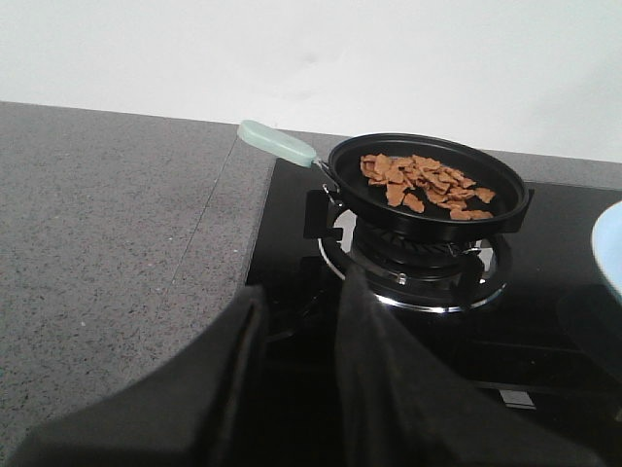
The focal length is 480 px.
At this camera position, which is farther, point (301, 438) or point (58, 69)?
point (58, 69)

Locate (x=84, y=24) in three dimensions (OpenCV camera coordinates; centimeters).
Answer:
(-29.3, -24.0, 61.8)

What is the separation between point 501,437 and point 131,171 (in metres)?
0.540

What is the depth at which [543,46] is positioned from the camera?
2.010 ft

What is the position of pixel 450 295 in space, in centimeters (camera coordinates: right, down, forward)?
(11.2, 6.8, 38.8)

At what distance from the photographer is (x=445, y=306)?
38.4cm

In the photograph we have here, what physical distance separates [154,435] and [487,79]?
2.183ft

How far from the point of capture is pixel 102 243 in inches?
16.93

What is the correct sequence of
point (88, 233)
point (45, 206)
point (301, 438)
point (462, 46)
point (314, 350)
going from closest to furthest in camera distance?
point (301, 438) → point (314, 350) → point (88, 233) → point (45, 206) → point (462, 46)

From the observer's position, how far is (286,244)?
451mm

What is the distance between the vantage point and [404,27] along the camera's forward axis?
0.607m

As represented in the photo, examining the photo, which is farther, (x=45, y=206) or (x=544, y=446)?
(x=45, y=206)

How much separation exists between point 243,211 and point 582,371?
1.074ft

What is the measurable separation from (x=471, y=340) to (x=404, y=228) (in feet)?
0.335

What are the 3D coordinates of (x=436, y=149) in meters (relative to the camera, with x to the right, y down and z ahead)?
(0.125, -0.062, 0.477)

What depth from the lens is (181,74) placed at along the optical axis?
0.651 m

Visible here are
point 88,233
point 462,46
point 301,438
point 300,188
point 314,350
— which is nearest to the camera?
point 301,438

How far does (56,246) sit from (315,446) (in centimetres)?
28.5

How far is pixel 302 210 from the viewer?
0.507 metres

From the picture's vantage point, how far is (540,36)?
60.6 centimetres

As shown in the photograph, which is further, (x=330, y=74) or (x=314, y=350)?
(x=330, y=74)

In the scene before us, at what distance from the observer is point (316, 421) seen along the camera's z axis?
29.6cm

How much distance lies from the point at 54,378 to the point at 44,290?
92 millimetres
